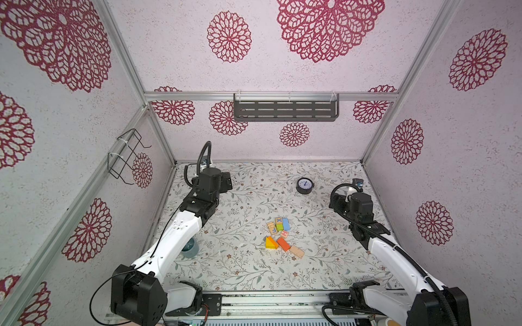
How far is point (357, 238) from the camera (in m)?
0.611
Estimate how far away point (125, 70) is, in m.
0.837
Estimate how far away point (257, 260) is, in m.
0.863
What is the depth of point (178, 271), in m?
0.838
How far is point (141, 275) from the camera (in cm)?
42.7
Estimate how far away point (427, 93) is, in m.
0.817
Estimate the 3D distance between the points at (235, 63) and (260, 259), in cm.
83.7
